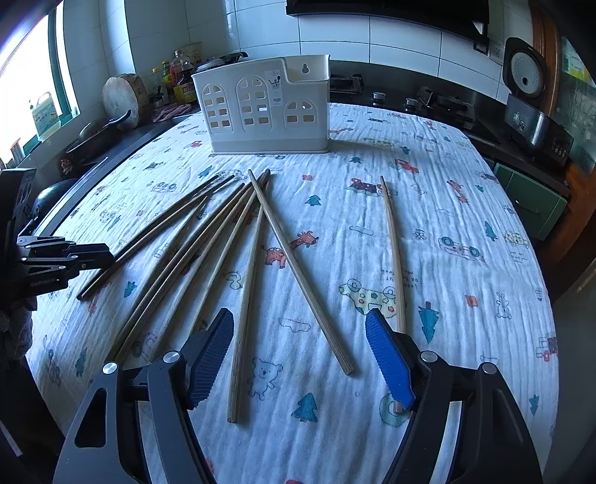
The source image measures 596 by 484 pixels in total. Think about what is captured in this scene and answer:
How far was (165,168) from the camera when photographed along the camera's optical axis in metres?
0.34

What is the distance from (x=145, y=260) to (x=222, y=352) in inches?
6.45

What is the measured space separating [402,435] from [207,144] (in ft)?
1.59

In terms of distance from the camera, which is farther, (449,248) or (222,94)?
(222,94)

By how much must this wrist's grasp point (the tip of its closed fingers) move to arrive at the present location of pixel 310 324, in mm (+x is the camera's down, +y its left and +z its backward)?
(12, -8, -21)

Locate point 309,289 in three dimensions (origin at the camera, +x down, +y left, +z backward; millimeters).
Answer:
(25, -9, -161)

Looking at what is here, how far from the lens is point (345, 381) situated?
123 millimetres

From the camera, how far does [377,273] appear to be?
0.17 m

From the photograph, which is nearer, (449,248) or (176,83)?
(449,248)

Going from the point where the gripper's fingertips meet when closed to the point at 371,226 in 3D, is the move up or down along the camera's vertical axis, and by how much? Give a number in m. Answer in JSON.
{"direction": "up", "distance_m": 0.061}

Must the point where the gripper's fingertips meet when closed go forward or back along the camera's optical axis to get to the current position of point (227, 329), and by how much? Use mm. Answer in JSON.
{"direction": "back", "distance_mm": 26}

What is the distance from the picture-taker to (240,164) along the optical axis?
0.30 m

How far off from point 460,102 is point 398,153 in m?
0.67

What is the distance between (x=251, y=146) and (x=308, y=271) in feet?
0.77

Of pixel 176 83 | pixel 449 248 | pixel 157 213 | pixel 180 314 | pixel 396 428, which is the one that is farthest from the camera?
pixel 176 83

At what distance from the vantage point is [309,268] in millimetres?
180

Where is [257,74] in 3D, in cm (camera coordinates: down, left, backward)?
(-22.7, 5.0, -22.3)

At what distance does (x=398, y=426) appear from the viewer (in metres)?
0.10

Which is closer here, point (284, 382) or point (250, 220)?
point (284, 382)

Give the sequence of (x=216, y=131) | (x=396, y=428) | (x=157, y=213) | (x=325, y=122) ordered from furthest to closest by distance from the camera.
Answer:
(x=216, y=131) > (x=325, y=122) > (x=157, y=213) > (x=396, y=428)

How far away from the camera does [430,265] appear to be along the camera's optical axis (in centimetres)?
17.3

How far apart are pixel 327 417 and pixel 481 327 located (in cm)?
13.5

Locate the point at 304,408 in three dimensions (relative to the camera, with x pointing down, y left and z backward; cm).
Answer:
(9.2, -0.5, -11.4)

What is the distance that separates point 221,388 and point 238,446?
0.04 metres

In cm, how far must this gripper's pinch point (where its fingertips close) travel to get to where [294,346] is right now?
2.7

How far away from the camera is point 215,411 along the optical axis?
4.43 inches

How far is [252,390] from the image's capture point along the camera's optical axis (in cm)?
12.2
